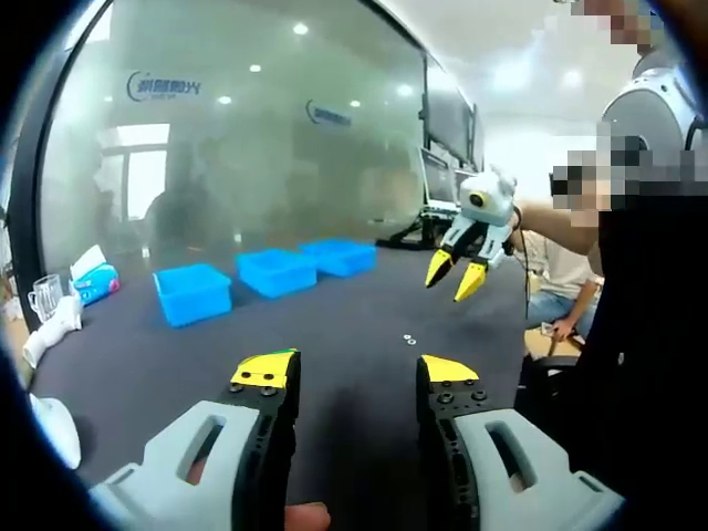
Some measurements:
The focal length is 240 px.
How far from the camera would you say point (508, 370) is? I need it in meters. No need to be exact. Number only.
0.19
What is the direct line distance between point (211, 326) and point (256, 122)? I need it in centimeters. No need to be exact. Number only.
62
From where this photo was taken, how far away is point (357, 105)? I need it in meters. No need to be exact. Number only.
0.91
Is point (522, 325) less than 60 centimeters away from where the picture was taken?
Yes.
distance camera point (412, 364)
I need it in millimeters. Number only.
220
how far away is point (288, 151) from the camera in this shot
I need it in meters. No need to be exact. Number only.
0.71
